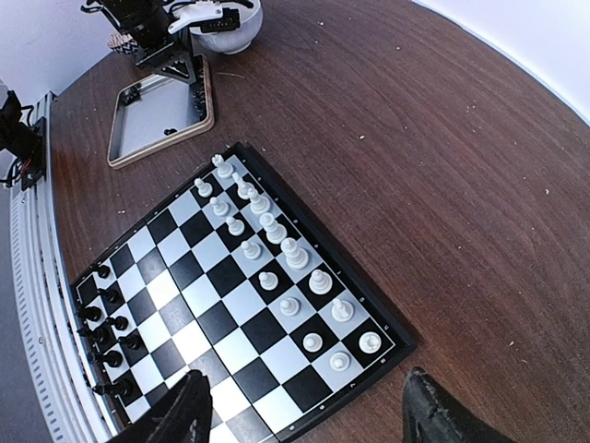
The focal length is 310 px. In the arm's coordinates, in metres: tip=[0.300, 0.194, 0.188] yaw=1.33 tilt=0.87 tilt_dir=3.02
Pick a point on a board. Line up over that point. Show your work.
Board: pixel (197, 306)
Where the gripper would land: (333, 370)
Offset right in the image ~ -0.124 m
Offset up in the image ~ 0.057 m
Image right, in the arm's axes = (cos(yaw), sin(yaw)) = (cos(1.33), sin(1.33)) = (0.238, 0.971)
Image up, in the arm's axes = (-sin(yaw), cos(yaw)) = (-0.971, 0.238)
Move = offset right * image right + offset up * image up = -0.124 * (0.238, 0.971) + 0.057 * (-0.971, 0.238) = (-0.085, -0.107) m
Target = tip + move = (0.300, 0.194) + (-0.085, -0.107) = (0.215, 0.087) m
Distance to move = sqrt((-0.085)**2 + (-0.107)**2) = 0.137 m
Lined up before the move (within 0.02 m)? 0.137 >= 0.02, so no
